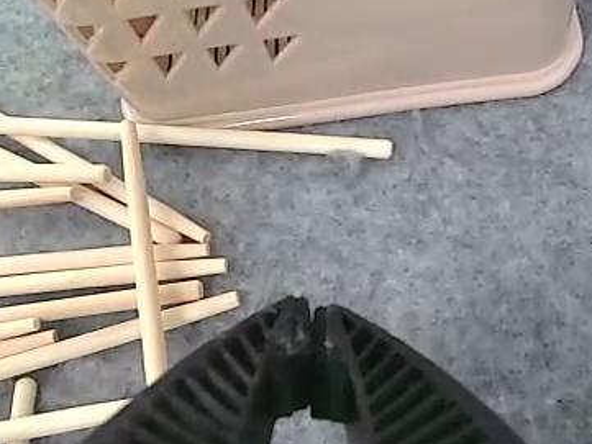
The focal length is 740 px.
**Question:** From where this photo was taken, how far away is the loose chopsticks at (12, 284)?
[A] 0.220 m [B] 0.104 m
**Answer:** A

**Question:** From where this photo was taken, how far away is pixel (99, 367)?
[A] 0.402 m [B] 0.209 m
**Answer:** B

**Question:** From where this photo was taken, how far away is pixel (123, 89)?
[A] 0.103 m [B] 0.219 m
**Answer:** B

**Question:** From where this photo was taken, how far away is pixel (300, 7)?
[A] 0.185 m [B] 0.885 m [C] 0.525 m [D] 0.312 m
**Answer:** A

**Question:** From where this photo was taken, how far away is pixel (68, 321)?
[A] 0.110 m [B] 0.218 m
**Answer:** B

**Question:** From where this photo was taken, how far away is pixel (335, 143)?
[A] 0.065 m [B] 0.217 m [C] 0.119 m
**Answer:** B

